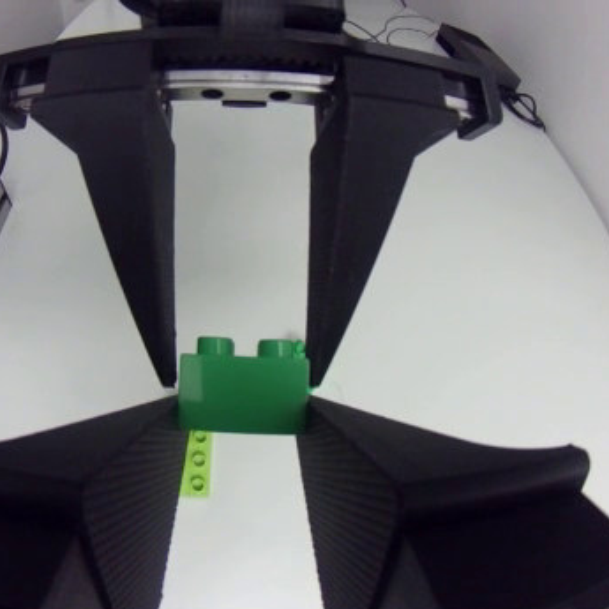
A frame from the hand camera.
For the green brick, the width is 0.8 inches.
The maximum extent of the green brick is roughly 1.3 inches.
